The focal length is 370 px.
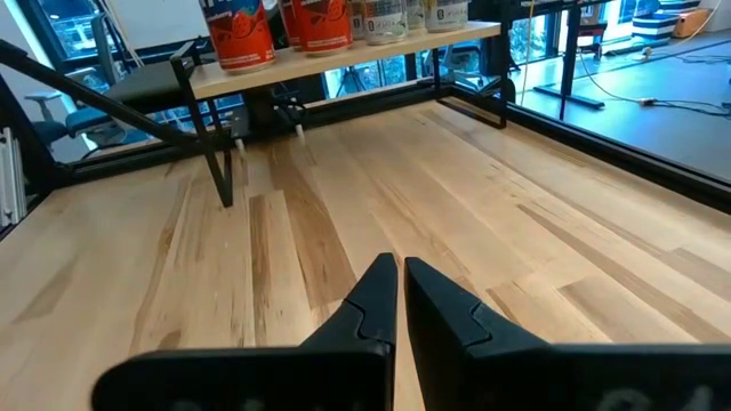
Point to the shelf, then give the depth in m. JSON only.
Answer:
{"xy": [377, 48], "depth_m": 0.451}

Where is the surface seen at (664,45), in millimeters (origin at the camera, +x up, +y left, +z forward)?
(1777, -3212, 4030)

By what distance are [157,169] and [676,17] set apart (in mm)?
5399

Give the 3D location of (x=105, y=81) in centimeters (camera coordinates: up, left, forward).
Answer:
(91.2, 194.7, 267.3)

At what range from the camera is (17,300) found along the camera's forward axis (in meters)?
0.357

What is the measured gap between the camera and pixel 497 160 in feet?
1.551

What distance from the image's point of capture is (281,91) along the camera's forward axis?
2.214ft

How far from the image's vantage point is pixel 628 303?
0.256m

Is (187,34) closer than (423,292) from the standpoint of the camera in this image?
No

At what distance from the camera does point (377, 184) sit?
461 millimetres

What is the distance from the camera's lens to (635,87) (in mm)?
3089

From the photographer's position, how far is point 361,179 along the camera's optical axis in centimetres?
48.0

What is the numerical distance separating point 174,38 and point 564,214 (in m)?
3.265

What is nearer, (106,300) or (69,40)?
(106,300)

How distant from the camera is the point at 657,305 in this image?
25.1 cm

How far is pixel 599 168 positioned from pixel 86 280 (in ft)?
1.847

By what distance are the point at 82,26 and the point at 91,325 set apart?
372.9 cm

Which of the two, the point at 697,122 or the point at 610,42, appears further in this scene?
the point at 610,42
